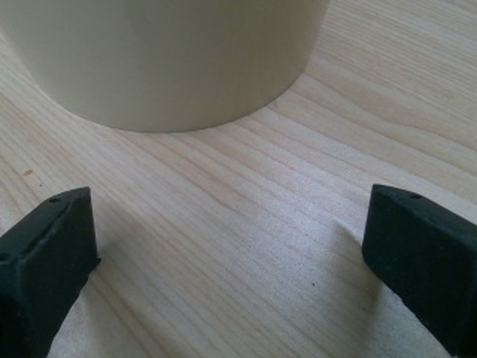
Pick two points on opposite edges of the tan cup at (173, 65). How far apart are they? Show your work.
Actual size ≈ 10.5 cm
Endpoints: (26, 65), (304, 65)
Size in pixels = 304 − 26 = 278 px
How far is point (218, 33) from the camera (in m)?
0.088
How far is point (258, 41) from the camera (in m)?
0.097
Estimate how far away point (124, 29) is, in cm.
8.3
